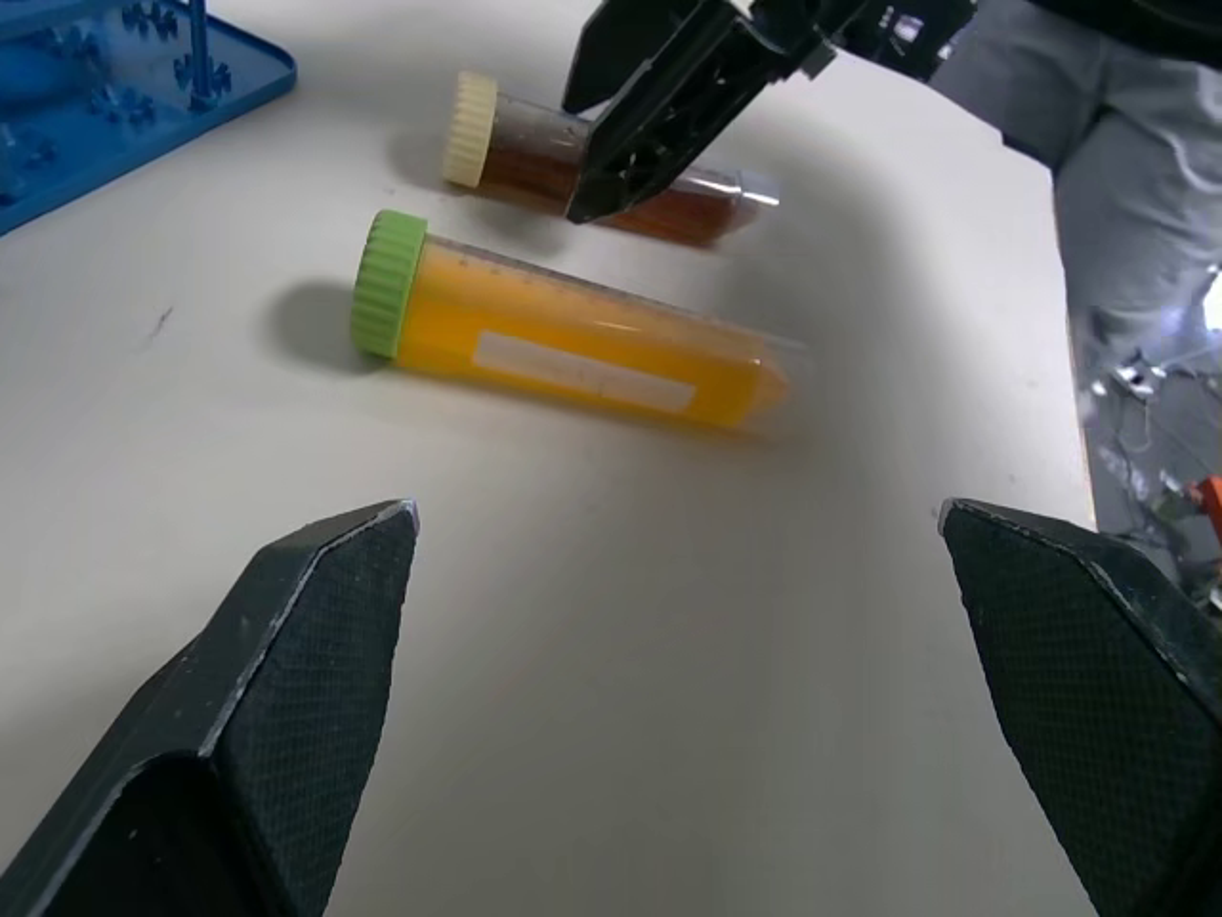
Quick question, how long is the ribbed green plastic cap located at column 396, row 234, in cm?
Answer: 3.4 cm
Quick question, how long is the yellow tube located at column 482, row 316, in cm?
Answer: 11.6 cm
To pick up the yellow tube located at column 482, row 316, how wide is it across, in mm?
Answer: 30 mm
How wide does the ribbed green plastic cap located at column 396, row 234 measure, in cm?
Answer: 1.2 cm
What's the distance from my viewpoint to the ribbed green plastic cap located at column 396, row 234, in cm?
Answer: 17.5 cm
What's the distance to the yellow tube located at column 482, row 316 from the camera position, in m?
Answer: 0.180 m
